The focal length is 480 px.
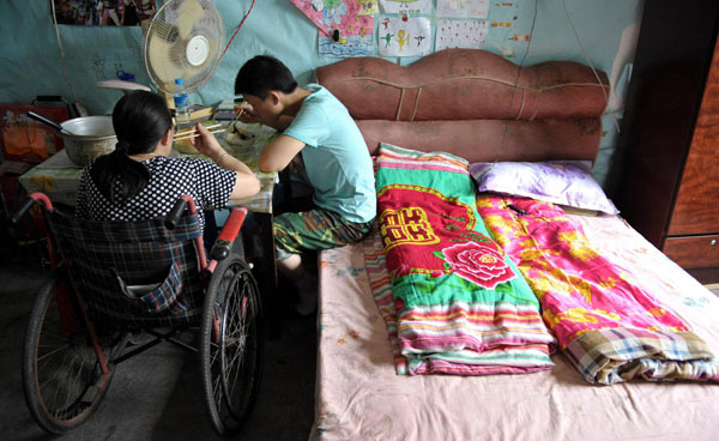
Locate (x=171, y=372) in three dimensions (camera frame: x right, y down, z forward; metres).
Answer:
(-0.75, 0.61, 1.91)

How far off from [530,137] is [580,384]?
5.27 ft

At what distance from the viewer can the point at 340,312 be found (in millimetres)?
1670

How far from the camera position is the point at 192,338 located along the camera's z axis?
209 cm

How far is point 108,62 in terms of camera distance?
2482 mm

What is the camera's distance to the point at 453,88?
8.40 ft

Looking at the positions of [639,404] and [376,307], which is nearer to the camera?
[639,404]

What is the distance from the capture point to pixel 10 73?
2.48 metres

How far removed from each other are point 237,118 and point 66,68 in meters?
1.04

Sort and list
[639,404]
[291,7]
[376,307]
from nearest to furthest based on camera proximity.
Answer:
[639,404], [376,307], [291,7]

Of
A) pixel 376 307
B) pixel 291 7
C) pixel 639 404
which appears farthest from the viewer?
pixel 291 7

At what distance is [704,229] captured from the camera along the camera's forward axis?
8.07ft

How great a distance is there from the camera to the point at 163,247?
1324 millimetres

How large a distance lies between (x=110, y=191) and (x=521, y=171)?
6.31 feet

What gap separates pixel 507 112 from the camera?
264 centimetres

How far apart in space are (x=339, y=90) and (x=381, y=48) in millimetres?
336

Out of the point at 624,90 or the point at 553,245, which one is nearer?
the point at 553,245

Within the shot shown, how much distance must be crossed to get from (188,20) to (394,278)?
4.43ft

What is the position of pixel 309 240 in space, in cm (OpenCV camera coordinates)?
(-21, 8, 202)

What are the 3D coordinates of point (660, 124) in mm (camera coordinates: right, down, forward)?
(1551, -496, 2447)

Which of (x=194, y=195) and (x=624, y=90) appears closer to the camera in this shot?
(x=194, y=195)

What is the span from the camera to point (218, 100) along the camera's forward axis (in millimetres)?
2639

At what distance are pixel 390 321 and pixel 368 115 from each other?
4.41 ft
